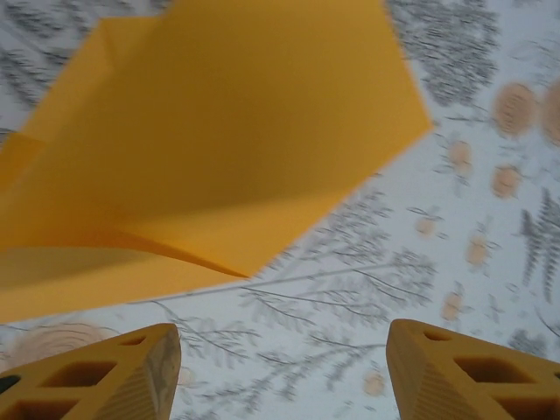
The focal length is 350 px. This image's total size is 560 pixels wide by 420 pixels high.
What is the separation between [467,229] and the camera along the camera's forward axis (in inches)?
7.57

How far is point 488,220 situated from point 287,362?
0.452 ft

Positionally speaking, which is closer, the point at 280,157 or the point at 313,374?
the point at 280,157

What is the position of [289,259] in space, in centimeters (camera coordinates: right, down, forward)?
(0.6, 2.3, 16.2)

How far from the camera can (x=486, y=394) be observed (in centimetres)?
5.7

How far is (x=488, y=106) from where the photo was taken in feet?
0.596

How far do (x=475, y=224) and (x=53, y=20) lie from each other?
0.713 feet

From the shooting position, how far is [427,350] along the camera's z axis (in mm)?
72

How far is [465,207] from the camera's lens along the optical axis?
189 mm

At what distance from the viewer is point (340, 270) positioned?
17.2 cm

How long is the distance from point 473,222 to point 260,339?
0.134 m

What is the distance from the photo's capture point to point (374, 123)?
12.4 cm

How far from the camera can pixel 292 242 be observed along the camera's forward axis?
0.159m

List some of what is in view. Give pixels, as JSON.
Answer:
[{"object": "sheet", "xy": [219, 131]}]

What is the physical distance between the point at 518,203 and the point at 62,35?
239 mm

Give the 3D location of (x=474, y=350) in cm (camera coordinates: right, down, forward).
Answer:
(4.2, 2.9, 7.2)

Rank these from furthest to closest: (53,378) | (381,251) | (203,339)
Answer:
(381,251)
(203,339)
(53,378)

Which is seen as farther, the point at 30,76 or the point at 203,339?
the point at 203,339
